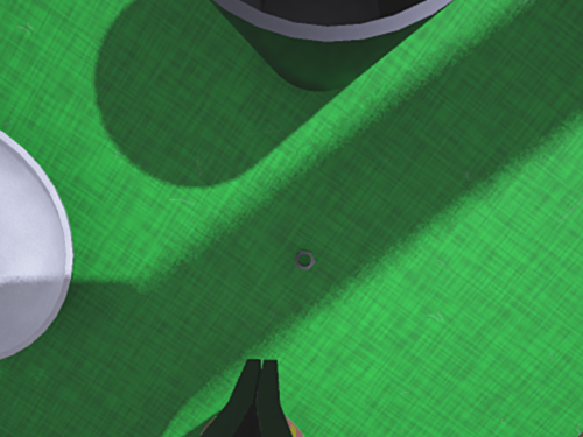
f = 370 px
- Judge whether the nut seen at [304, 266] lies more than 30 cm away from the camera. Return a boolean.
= False
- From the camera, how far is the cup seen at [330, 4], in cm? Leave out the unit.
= 17.7
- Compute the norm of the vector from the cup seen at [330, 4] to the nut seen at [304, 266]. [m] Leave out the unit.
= 0.127
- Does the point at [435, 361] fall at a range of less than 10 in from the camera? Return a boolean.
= True
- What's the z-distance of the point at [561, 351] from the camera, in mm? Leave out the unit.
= 194
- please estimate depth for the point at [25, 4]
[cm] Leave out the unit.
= 18.8
